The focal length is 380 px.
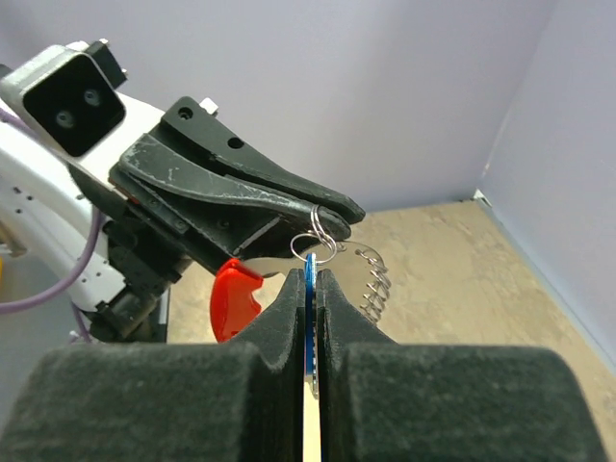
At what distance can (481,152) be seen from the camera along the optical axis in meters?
0.873

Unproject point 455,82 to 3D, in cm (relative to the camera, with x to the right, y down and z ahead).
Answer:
(27.7, -30.1, 73.4)

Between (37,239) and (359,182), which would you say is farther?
(359,182)

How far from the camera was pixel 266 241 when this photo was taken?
8.08 inches

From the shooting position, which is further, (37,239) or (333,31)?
(333,31)

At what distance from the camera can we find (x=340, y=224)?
6.46 inches

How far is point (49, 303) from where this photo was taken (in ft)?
2.218

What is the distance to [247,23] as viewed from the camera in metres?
0.592

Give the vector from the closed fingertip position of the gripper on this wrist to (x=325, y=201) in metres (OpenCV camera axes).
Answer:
(0.006, -0.031, 0.021)

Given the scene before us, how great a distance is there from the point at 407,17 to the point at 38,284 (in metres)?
0.823

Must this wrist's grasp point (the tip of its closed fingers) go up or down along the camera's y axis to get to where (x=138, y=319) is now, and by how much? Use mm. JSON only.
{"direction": "down", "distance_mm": 101}

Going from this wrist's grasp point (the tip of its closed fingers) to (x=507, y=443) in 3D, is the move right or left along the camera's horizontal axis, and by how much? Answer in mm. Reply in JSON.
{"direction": "right", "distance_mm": 16}

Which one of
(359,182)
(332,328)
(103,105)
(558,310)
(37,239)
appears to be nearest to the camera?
(332,328)

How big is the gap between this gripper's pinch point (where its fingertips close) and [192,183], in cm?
8.4

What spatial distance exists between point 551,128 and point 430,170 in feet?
0.826

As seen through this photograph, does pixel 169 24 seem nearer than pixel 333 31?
Yes

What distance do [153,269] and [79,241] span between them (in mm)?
206

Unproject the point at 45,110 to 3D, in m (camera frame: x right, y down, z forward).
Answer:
(-0.131, -0.061, 0.182)

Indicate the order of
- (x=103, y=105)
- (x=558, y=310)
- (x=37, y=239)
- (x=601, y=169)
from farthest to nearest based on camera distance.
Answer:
(x=558, y=310) > (x=601, y=169) > (x=37, y=239) > (x=103, y=105)

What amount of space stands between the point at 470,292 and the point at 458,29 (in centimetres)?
47.8

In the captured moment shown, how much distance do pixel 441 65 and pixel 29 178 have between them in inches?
26.53

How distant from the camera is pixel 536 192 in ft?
2.497

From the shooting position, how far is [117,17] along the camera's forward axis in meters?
0.552

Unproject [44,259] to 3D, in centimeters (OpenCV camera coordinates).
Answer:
(-32.7, 2.8, 45.3)

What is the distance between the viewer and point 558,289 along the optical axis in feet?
2.370

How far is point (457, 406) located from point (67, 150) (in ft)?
0.749

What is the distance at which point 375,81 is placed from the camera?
70.2cm
